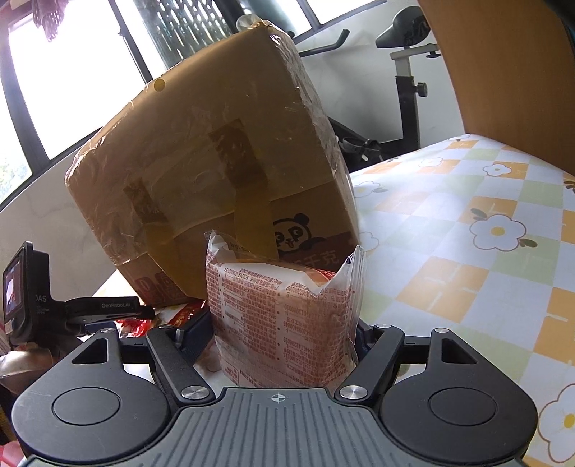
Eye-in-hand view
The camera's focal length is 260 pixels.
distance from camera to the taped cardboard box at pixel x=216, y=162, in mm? about 211mm
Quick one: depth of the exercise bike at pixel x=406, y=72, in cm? about 70.2cm
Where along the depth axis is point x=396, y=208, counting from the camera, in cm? about 29.9cm
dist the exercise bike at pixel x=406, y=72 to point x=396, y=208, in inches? about 30.4in
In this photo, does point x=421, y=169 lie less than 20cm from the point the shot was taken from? nope
